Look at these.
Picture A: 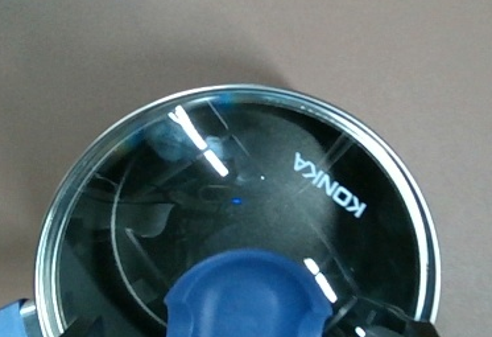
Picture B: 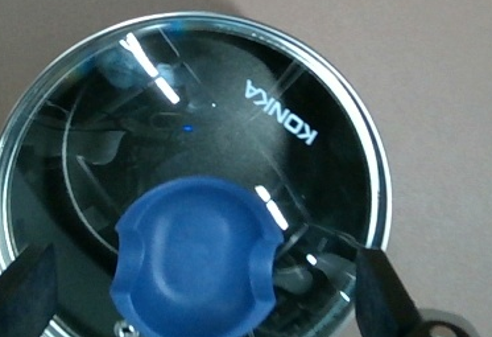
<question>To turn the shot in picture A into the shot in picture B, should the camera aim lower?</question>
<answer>Yes.</answer>
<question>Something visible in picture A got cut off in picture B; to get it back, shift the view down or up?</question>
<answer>Up.</answer>
